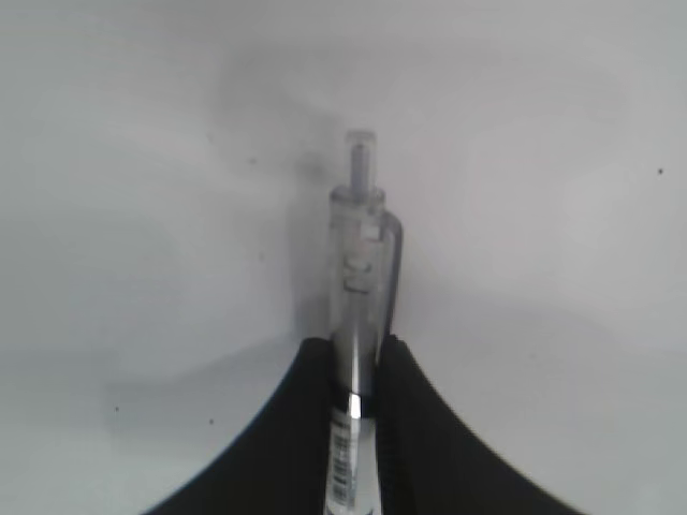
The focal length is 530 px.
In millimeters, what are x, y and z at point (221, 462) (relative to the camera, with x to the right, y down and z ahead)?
(-17, 31, 73)

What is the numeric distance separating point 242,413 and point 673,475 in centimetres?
13.0

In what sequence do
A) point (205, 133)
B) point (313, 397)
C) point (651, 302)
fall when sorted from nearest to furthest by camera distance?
point (313, 397)
point (205, 133)
point (651, 302)

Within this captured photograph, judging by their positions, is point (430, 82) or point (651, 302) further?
point (651, 302)

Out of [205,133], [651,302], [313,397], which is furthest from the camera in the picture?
[651,302]

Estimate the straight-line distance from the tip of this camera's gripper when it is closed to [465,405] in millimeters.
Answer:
39

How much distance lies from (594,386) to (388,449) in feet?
0.26

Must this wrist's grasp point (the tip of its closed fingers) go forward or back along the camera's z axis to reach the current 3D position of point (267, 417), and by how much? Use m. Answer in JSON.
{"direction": "back", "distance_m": 0.035}

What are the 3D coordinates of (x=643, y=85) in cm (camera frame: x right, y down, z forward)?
(6.8, -3.5, 12.2)

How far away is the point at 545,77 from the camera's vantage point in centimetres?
11.8

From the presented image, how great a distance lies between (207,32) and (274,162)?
0.03 meters

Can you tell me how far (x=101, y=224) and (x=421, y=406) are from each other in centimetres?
7.7

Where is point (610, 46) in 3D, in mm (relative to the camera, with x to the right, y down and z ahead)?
(59, -43, 118)

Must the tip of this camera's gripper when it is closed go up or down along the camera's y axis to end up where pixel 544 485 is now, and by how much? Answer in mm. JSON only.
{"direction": "down", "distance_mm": 39}

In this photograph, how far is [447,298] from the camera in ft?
0.43

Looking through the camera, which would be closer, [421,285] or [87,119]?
[87,119]

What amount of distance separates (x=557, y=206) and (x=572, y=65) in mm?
32

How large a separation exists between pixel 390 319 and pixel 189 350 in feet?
0.16

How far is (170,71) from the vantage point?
10.8 cm

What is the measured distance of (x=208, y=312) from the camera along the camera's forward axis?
12.4cm

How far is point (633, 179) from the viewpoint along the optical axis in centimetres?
12.9

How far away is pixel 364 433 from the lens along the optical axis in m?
0.12

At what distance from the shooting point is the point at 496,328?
13.6 cm

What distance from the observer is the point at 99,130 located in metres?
0.11

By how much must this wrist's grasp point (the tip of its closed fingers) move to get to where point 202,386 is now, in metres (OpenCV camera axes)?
(-0.037, 0.004, 0.009)

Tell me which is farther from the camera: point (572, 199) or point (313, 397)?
point (572, 199)

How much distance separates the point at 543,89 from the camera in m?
0.12
